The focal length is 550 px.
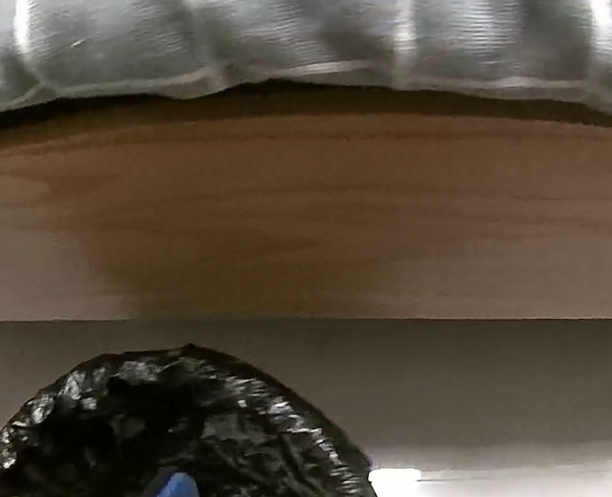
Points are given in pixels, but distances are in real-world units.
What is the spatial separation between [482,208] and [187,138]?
0.113m

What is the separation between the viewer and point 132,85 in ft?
0.446

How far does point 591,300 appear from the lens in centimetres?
26.6

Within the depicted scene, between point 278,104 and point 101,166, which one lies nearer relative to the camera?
point 278,104

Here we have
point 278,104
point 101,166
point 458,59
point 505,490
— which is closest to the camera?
point 458,59

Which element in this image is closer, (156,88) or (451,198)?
(156,88)

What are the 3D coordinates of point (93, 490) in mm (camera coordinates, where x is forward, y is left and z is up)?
(363, 169, -172)

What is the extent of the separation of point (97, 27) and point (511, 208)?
6.34 inches

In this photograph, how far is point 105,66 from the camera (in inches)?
5.05

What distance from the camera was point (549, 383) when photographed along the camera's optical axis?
1.695ft

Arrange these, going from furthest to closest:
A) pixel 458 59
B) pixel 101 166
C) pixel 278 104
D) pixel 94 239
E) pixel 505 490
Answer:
1. pixel 505 490
2. pixel 94 239
3. pixel 101 166
4. pixel 278 104
5. pixel 458 59

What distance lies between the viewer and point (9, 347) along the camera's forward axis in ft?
2.058

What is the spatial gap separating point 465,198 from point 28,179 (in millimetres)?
175

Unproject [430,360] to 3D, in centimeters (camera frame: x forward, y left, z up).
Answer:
(54.7, -12.8, -11.5)

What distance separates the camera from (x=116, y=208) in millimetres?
221

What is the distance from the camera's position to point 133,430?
1.099 ft

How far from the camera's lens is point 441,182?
195 millimetres

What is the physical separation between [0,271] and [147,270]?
0.314 ft

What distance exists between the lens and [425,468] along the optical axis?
49.6 cm

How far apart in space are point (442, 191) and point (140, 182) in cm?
11.5

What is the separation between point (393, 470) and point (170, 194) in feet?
1.302

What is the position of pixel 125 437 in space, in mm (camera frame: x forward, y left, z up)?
(340, 126, -121)

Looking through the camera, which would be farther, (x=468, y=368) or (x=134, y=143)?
(x=468, y=368)
